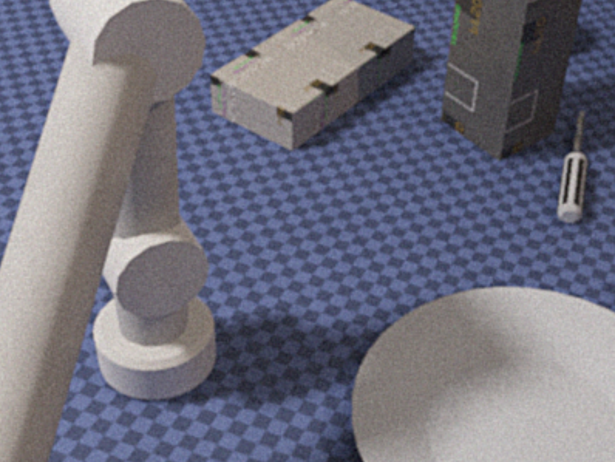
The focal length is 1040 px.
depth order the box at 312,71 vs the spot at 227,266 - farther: box at 312,71
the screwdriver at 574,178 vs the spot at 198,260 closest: spot at 198,260
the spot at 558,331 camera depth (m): 0.682
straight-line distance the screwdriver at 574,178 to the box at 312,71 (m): 0.230
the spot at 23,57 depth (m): 0.939
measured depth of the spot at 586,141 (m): 0.867
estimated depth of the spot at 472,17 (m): 0.803
